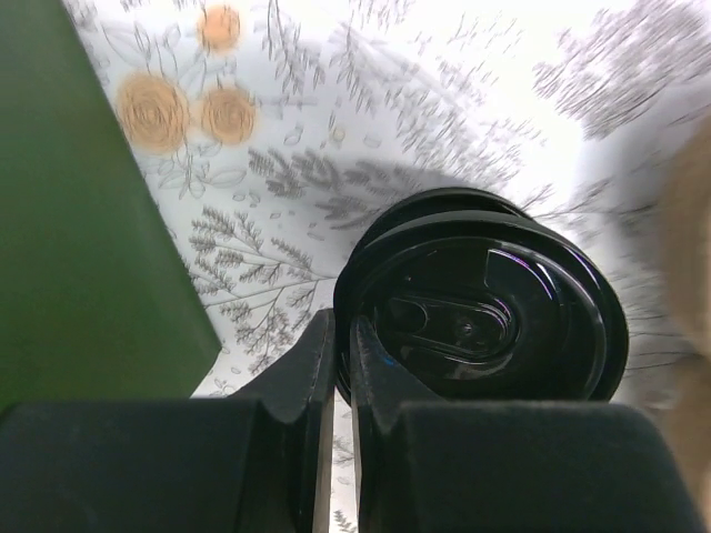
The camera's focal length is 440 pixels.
- At what distance from the camera does pixel (x=696, y=369) appear, in millimeters?
- 226 mm.
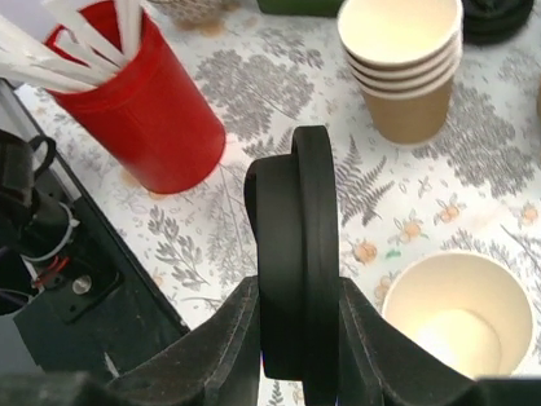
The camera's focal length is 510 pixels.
- At what distance from the camera does pixel (x=312, y=365) appear, in millimeters?
- 127 mm.
